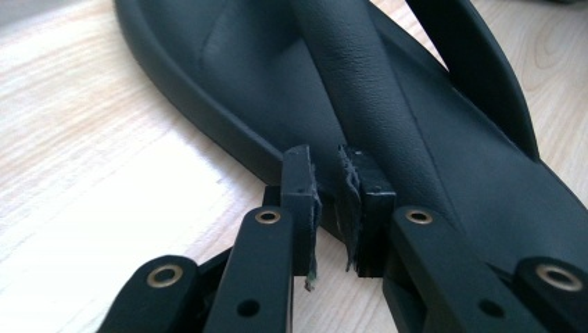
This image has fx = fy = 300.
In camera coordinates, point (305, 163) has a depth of 3.6 inches.
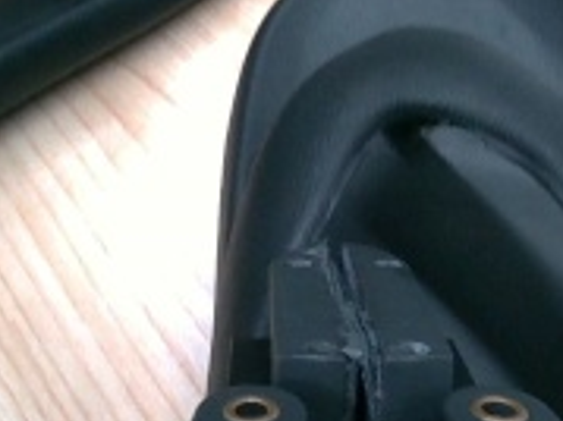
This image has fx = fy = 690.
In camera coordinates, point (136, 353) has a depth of 6.5 inches.
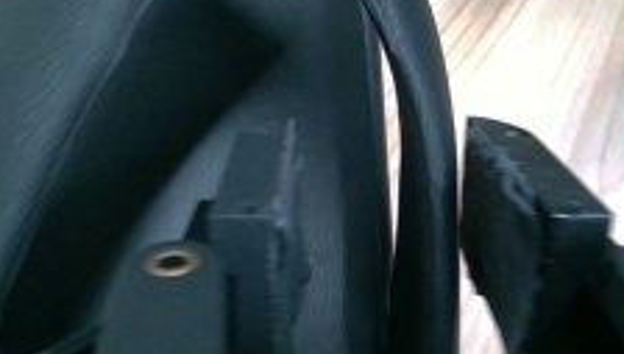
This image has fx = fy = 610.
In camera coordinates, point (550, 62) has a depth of 6.5 inches.
